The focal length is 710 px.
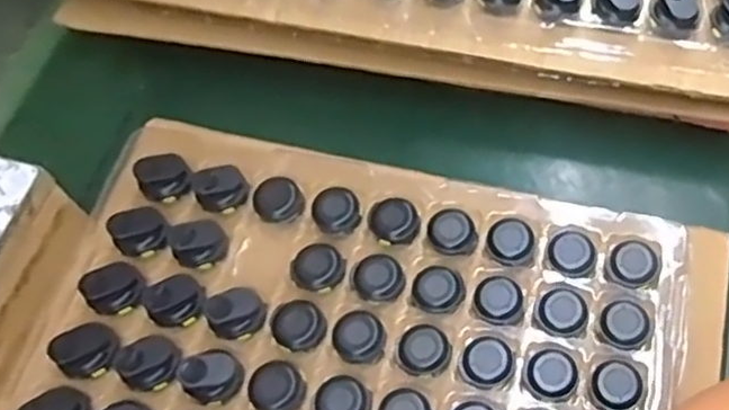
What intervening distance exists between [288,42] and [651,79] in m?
0.241

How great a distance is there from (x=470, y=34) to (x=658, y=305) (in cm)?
20.3

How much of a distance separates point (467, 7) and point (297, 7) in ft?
0.352

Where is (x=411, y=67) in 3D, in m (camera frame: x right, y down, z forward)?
(0.034, -0.091, 0.484)

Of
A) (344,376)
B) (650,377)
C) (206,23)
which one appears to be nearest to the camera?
(650,377)

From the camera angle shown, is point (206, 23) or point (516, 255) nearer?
point (516, 255)

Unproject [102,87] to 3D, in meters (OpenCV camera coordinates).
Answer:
(-0.172, -0.078, 0.534)

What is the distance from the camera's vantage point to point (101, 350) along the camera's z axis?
1.376 ft

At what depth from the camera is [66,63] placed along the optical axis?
1.745 feet

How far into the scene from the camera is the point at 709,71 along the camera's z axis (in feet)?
1.341

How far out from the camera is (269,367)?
0.405 m

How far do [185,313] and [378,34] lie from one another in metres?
0.207

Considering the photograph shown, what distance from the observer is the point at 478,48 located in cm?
44.7

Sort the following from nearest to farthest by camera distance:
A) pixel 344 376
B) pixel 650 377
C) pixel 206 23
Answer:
pixel 650 377
pixel 344 376
pixel 206 23

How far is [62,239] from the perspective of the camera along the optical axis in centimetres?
45.0

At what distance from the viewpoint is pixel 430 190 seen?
44.5 cm

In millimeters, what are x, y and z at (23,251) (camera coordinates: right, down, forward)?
(-178, 27, 423)

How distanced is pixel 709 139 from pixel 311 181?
26.2cm

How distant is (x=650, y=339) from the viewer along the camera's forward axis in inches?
14.63

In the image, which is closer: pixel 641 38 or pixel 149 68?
pixel 641 38

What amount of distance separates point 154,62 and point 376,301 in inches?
10.05

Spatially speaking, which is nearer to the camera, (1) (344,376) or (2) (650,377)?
(2) (650,377)

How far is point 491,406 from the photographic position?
0.372 meters
